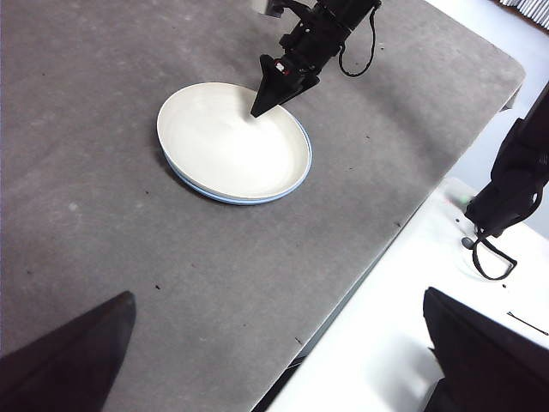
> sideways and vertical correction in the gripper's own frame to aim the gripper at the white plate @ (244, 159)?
left 2.0 inches and down 2.1 inches
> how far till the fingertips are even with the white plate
16.2 inches
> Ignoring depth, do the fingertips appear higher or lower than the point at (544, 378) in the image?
higher
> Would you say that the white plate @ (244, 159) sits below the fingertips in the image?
no
